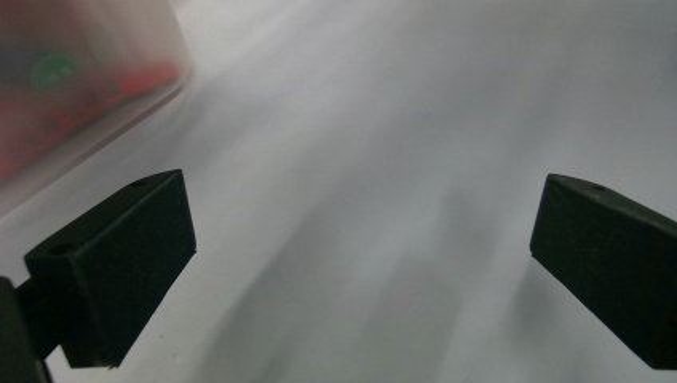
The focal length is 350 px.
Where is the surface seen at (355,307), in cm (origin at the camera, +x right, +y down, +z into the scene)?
(0.6, 3.9, 11.8)

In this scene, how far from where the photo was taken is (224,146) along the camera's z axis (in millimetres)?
157

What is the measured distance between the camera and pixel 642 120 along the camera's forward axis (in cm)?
15.1

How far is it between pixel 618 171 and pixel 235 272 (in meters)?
0.156

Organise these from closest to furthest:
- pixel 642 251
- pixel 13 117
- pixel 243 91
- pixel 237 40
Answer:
1. pixel 642 251
2. pixel 13 117
3. pixel 243 91
4. pixel 237 40

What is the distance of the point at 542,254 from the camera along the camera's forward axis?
0.287 ft

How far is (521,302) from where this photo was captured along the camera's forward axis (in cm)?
11.6

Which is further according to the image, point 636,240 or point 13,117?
point 13,117

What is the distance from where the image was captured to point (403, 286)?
4.75 inches

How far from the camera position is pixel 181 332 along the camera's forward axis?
0.385 feet

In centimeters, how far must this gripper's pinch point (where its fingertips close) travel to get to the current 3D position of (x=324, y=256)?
3.1

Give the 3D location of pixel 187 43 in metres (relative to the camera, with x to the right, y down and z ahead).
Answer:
(-0.086, -0.084, 0.197)

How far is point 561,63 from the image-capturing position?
0.172 m

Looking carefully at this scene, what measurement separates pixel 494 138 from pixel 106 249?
0.477 ft

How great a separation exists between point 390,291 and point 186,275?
75 mm

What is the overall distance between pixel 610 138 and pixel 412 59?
0.314ft

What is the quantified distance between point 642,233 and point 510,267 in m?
0.063

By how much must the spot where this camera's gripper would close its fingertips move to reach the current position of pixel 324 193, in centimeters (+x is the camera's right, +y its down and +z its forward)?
(-1.5, -0.1, 3.0)

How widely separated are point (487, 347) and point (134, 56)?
0.575ft

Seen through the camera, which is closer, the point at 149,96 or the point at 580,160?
the point at 580,160

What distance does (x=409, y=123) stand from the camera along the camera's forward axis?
158 mm

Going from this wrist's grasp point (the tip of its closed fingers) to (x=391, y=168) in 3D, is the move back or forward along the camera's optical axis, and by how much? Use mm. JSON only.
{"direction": "forward", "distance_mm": 34}

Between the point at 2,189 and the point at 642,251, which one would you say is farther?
the point at 2,189

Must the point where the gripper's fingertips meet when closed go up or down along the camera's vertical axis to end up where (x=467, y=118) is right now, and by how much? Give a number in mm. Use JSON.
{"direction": "up", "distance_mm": 35}

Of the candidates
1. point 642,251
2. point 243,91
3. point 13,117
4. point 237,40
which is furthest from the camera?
point 237,40

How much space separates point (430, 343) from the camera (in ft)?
0.364

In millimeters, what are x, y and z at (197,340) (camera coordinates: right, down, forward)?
(-47, 50, 116)
